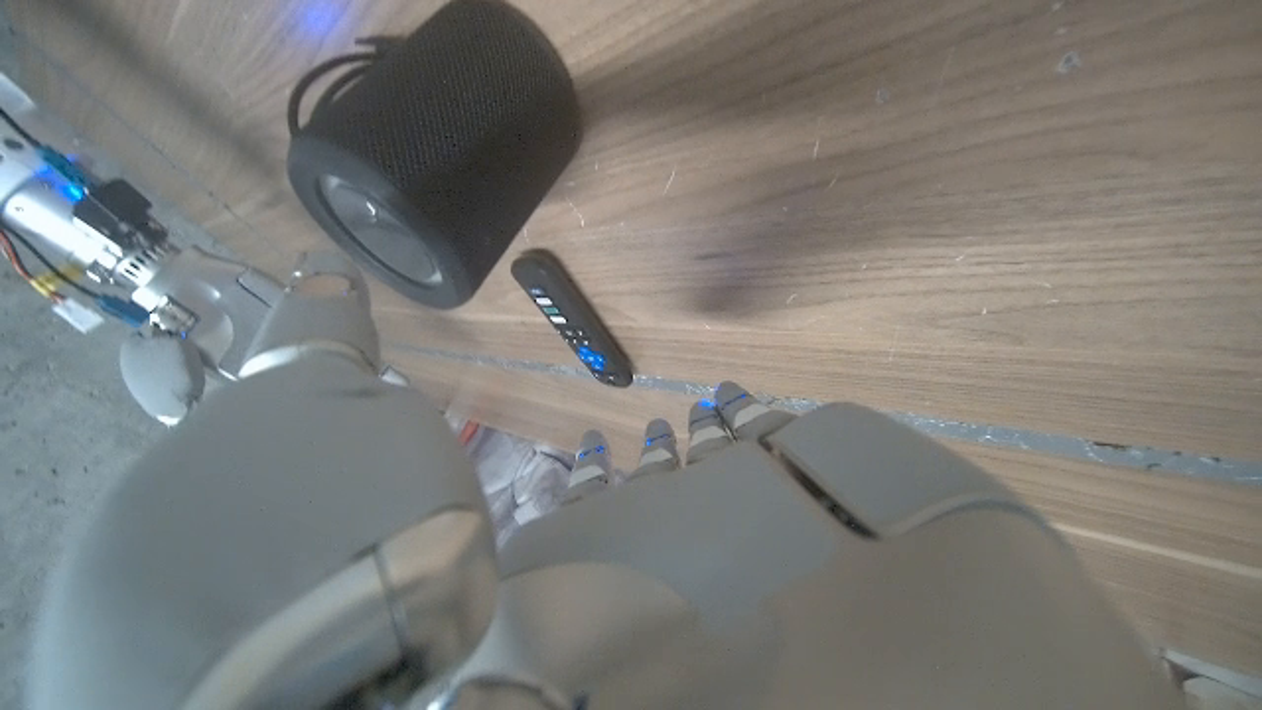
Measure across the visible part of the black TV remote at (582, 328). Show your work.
Actual size: about 13.2 cm
Opposite edges: (524, 252), (626, 385)
Size in the image = sqrt((626 - 524)^2 + (385 - 252)^2) = 168 px
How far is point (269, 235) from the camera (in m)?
0.582
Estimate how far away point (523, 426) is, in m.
0.756
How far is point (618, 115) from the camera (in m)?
0.201
